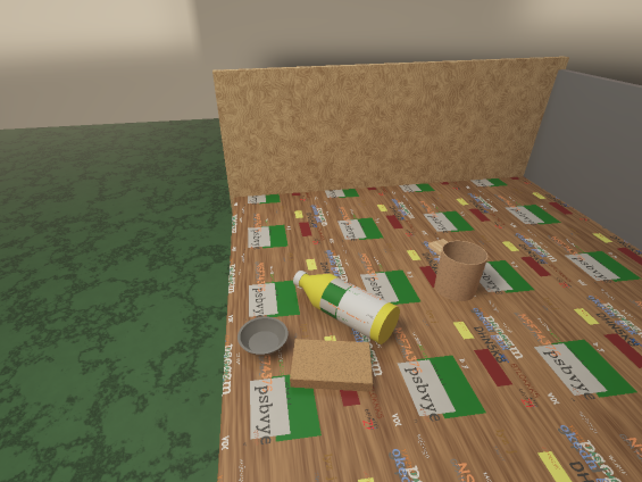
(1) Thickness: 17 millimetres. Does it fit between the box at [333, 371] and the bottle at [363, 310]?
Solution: No
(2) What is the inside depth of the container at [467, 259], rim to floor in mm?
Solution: 81
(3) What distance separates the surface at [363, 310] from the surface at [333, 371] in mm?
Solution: 105
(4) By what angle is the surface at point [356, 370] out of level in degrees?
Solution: 0
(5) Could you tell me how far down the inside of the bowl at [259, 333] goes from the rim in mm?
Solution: 18
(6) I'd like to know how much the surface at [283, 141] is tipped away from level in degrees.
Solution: 90
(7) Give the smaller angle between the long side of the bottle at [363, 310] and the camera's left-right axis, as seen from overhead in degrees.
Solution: 39
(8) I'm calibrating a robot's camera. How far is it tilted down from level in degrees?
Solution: 32
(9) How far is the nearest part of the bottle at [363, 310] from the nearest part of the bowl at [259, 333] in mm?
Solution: 65
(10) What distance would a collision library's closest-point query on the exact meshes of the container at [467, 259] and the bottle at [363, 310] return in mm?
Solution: 130
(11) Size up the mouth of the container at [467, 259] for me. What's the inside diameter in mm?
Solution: 74
